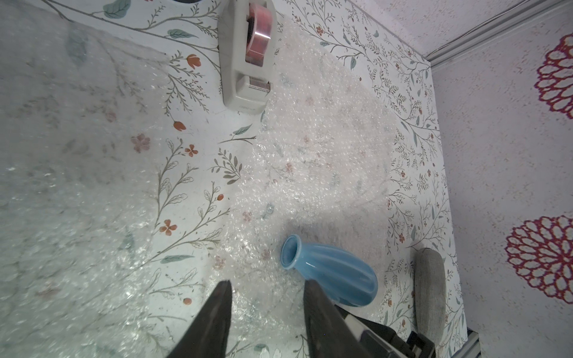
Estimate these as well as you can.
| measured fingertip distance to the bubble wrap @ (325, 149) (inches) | 10 |
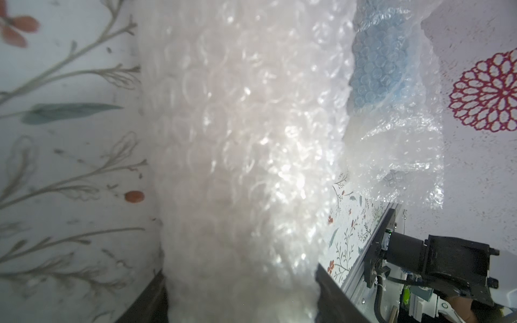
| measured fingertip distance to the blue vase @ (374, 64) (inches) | 9 |
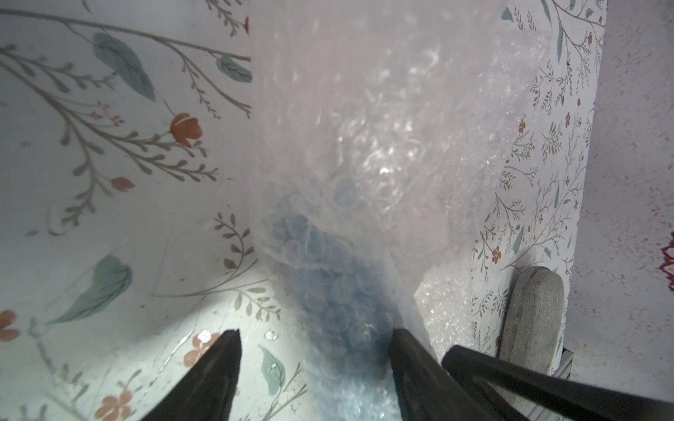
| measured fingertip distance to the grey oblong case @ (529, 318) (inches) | 11 |
